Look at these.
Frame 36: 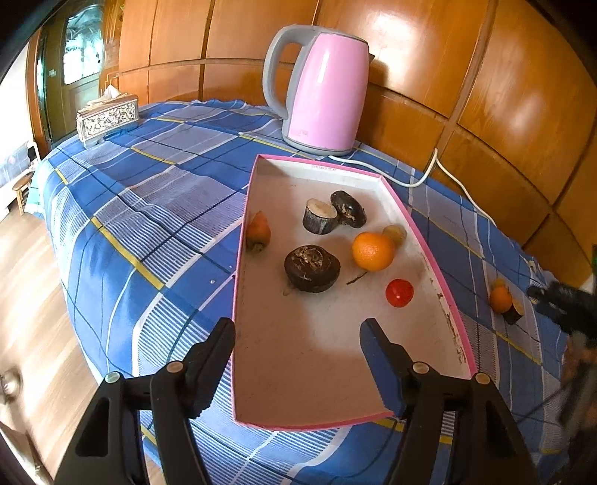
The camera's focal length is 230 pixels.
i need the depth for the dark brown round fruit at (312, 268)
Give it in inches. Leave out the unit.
6.9
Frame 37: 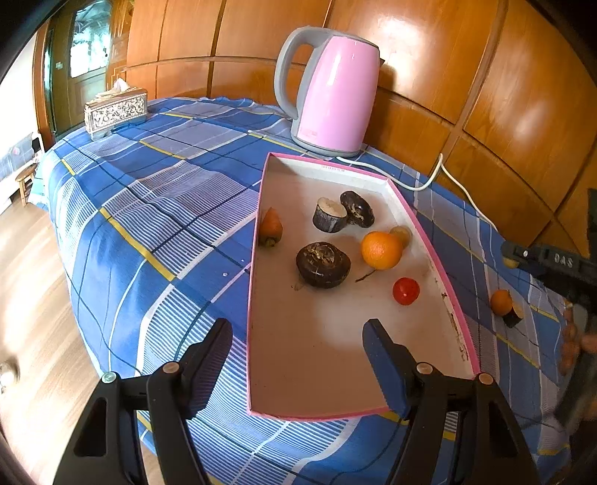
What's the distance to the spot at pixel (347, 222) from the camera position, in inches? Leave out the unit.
10.2
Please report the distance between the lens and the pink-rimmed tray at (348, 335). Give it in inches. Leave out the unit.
6.6
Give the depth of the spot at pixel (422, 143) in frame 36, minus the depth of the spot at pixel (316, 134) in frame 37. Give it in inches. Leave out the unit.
2.8
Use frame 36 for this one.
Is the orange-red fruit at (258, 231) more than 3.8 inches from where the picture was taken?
yes
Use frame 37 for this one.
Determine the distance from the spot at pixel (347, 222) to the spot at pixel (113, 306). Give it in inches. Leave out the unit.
10.4
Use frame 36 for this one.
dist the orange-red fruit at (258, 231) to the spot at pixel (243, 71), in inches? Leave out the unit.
24.7
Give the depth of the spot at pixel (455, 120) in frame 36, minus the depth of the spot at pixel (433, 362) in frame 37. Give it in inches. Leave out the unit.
7.6
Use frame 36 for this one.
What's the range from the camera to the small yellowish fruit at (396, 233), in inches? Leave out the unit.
9.2
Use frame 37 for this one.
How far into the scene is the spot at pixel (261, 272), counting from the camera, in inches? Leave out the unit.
7.5
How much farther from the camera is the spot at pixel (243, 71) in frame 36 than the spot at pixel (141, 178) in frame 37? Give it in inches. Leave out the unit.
9.8
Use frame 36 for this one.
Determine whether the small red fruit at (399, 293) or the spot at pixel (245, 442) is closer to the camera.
spot at pixel (245, 442)
